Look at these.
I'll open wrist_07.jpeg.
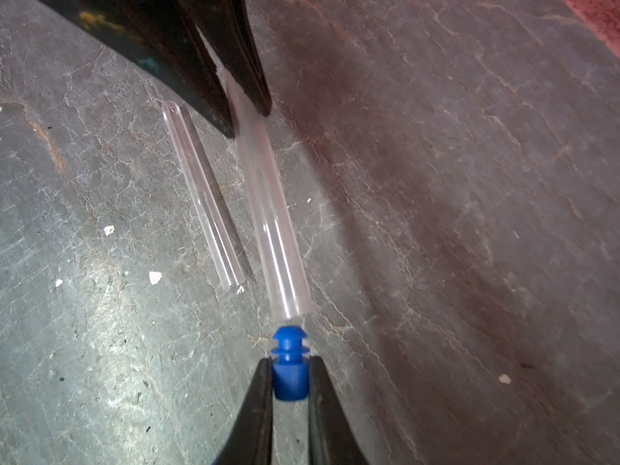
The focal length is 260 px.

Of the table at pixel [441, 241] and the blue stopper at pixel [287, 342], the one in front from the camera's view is the blue stopper.
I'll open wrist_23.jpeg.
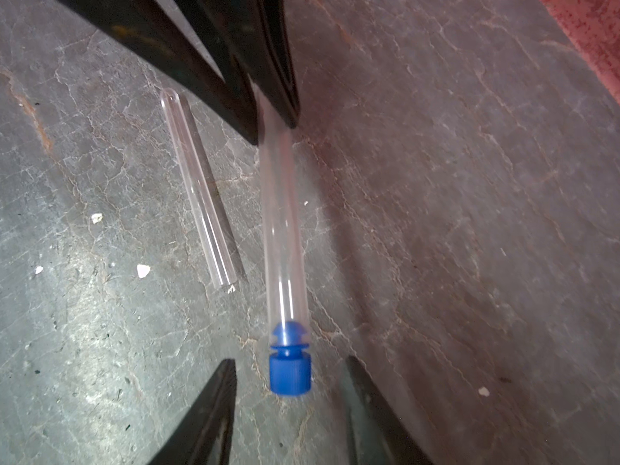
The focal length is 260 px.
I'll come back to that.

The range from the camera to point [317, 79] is 23cm.
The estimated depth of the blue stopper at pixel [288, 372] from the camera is 9cm.
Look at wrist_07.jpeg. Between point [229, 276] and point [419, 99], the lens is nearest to point [229, 276].
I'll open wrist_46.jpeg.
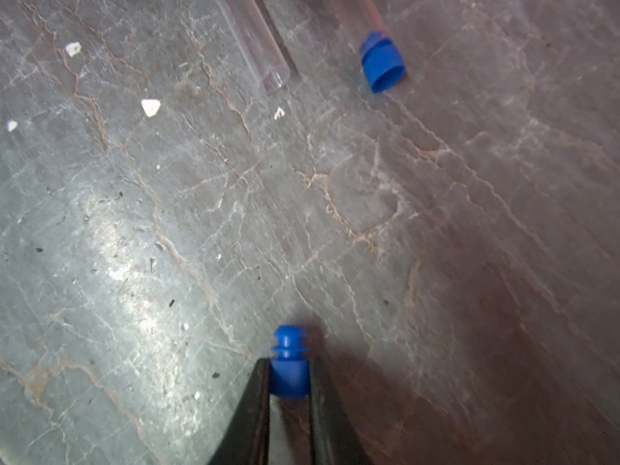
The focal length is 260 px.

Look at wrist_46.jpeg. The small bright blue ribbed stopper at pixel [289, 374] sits 9cm from the camera.
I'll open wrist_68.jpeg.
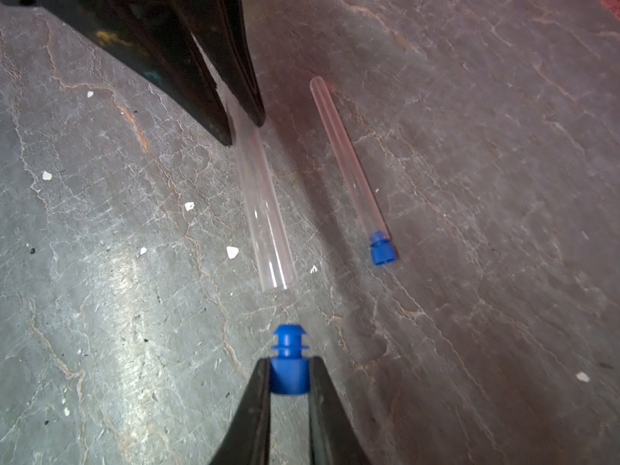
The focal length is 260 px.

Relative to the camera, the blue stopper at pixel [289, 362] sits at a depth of 9cm.
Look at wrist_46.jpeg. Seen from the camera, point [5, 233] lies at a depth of 10cm.
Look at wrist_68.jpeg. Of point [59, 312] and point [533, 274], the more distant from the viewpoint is point [533, 274].
